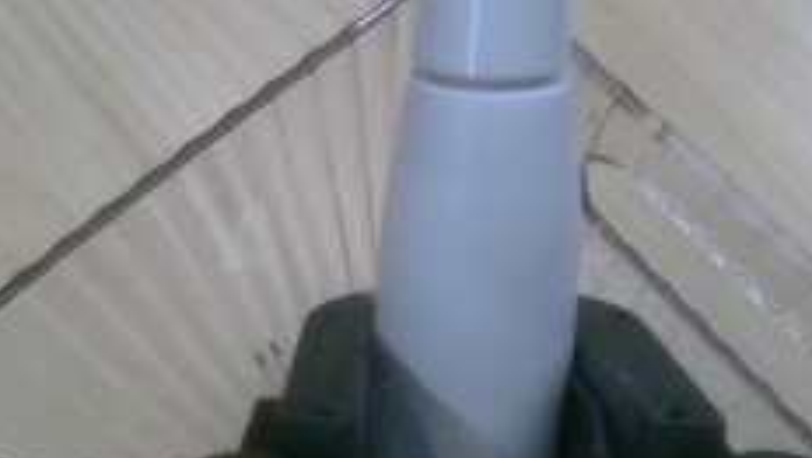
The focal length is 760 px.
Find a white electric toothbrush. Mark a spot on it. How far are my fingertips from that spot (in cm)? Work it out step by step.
Where the fingertips would meet: at (454, 348), depth ≈ 11.2 cm
White electric toothbrush: at (481, 242), depth ≈ 7.8 cm
Forward = object depth − fingertip depth = 7.8 − 11.2 = -3.4 cm
Right of the fingertips ≈ 0.0 cm
Down from the fingertips ≈ -1.3 cm
Straight-line distance = √(forward² + right² + down²) = √((-3.4)² + 0.0² + (-1.3)²) = 3.6 cm
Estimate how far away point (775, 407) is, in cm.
19.7
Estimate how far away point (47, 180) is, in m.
0.217
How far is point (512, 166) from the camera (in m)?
0.076
